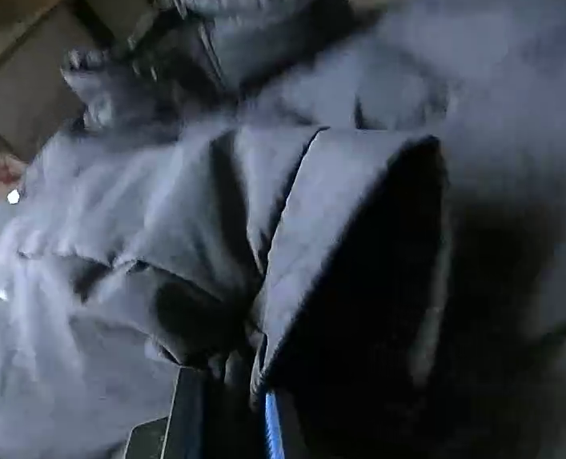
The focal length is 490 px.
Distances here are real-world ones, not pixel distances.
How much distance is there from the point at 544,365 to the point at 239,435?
88 millimetres

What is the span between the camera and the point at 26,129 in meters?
1.452

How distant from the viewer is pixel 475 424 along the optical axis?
0.419 feet

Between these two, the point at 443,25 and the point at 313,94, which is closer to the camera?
the point at 443,25

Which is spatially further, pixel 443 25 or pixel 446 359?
pixel 443 25

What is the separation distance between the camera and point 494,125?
0.179 metres

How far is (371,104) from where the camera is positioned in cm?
24.5

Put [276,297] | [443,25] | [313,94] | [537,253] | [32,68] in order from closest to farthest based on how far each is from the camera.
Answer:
[276,297] < [537,253] < [443,25] < [313,94] < [32,68]

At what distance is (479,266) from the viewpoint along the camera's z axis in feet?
0.503

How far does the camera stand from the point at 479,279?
15.1cm

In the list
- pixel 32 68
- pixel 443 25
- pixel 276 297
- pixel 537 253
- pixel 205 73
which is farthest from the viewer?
pixel 32 68

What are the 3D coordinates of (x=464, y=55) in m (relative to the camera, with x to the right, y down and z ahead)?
(0.090, -0.085, 0.219)

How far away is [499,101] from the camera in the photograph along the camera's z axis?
0.604ft

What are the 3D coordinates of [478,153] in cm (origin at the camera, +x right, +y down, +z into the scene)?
(7.5, -2.9, 17.6)

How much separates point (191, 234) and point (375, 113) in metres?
0.141

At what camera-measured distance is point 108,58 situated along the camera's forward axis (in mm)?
366

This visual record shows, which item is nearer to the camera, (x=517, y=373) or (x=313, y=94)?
(x=517, y=373)

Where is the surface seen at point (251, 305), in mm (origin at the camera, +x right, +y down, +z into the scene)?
(-8, 20, 128)

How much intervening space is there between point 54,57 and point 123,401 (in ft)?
5.989

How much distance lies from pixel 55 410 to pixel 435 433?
12.7 cm

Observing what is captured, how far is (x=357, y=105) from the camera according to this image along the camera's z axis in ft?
0.831

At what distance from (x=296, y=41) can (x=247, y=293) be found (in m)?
0.269
